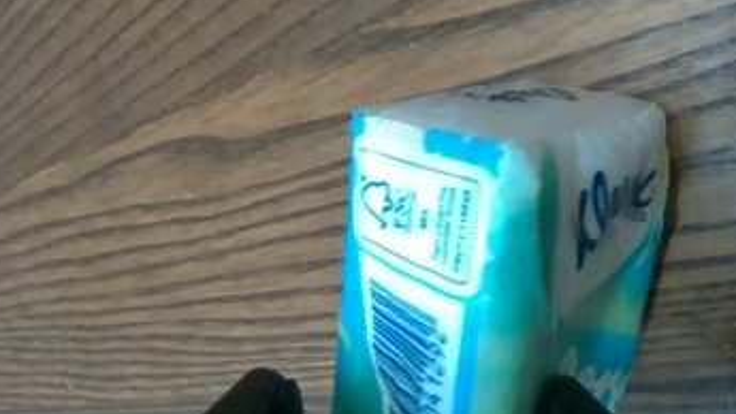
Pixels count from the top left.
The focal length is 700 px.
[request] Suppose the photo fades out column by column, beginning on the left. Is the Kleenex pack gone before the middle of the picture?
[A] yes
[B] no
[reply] B
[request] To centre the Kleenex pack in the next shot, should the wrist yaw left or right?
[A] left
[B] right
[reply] B
